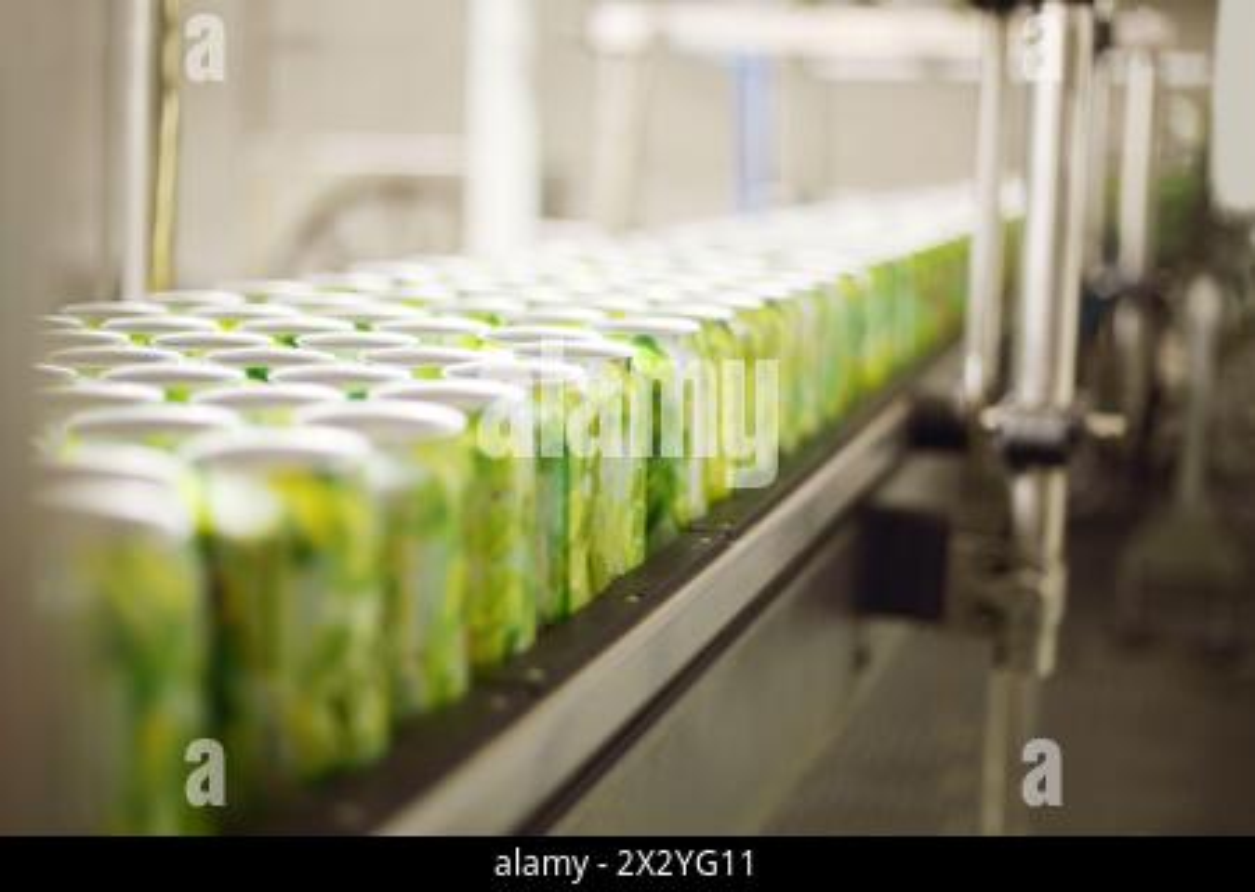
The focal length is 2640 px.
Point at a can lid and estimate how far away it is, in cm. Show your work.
Pixel: (277, 450)
Endpoints: (179, 452), (369, 447)
Size in the image = √((369 − 179)² + (452 − 447)²) = 190 px
True size ≈ 6.4 cm
Depth = focal length × true size / size in the image = 2640 × 6.4 / 190 = 88.9 cm
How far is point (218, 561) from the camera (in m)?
0.85
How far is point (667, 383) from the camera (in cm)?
113.4
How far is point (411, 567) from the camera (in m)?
0.90
